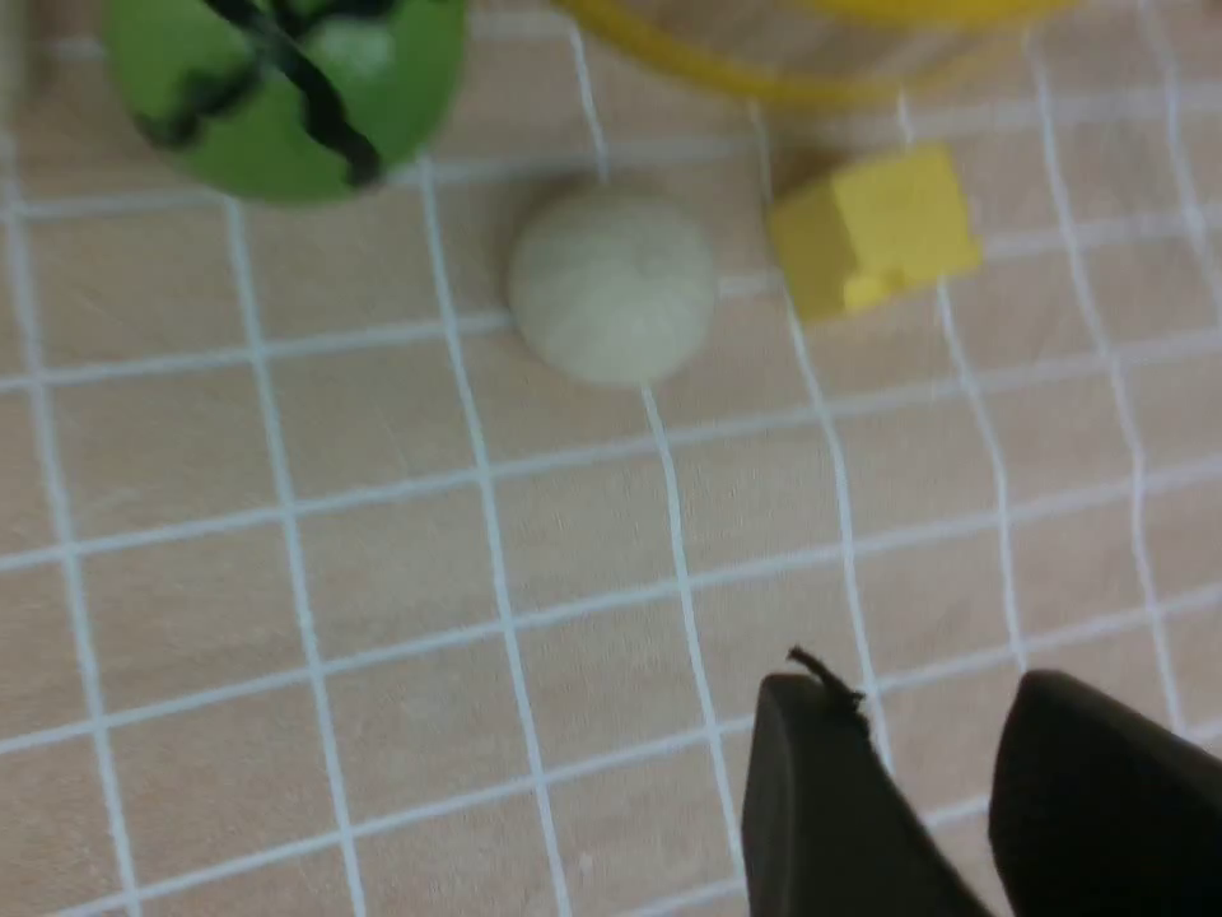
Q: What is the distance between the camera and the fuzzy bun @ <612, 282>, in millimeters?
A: 263 millimeters
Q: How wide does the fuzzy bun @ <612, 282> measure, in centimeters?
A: 5.0 centimeters
